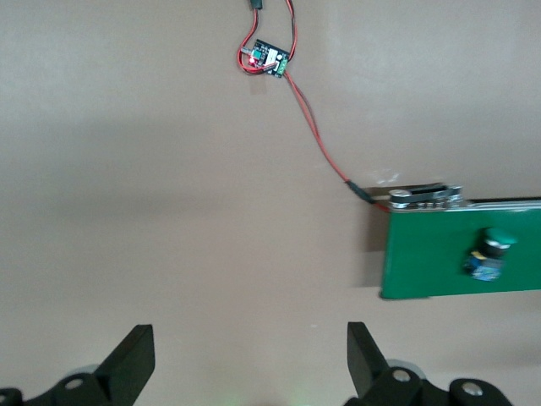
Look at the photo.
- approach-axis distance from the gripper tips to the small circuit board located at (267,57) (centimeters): 29.9
